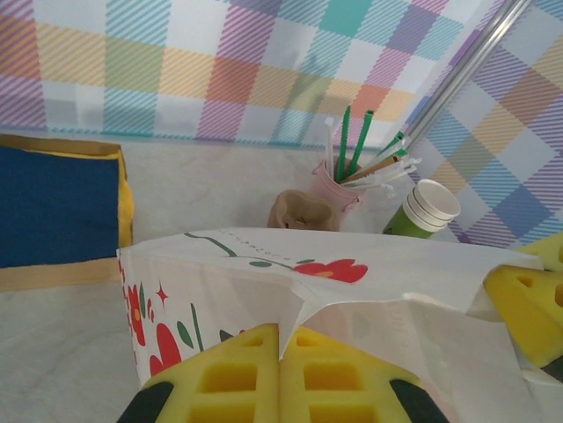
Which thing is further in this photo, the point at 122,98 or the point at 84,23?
the point at 122,98

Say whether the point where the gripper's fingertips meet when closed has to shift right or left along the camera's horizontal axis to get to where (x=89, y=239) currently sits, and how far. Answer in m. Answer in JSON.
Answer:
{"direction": "left", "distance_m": 0.235}

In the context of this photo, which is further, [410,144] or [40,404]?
[410,144]

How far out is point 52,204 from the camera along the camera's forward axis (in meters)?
0.446

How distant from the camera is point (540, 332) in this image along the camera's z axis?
0.123 meters

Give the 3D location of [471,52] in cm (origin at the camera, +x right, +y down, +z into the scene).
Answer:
(46.2, -37.8, 80.9)

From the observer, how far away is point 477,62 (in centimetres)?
81.0

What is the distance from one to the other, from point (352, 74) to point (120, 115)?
0.481 m

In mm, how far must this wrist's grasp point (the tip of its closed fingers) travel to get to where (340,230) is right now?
599

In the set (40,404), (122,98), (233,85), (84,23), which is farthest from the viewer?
(233,85)

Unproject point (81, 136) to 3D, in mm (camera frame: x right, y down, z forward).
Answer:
(-347, -136, 610)

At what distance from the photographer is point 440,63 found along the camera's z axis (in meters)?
0.820

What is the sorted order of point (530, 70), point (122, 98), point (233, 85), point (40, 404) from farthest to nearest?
point (530, 70) → point (233, 85) → point (122, 98) → point (40, 404)

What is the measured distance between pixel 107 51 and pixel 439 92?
2.523ft

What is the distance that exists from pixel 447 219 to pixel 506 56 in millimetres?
458

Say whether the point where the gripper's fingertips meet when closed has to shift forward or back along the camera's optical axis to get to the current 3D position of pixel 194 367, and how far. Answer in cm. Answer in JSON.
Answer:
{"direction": "back", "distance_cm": 2.5}

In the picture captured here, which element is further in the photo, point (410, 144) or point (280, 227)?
point (410, 144)

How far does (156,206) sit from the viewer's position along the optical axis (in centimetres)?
55.2

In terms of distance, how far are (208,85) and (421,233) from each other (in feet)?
1.565

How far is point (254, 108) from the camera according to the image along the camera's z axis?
721mm

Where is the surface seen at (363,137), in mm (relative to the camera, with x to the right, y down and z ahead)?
(156, -135, 620)

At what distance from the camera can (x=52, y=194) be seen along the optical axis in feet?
1.492

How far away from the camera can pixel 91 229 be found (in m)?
0.445

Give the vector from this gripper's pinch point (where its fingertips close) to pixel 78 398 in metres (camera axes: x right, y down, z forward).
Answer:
(-0.206, 0.157, 0.261)

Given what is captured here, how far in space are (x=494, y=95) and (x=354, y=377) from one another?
36.64 inches

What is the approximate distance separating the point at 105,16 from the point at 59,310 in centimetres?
41.1

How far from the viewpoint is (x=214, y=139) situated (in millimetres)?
744
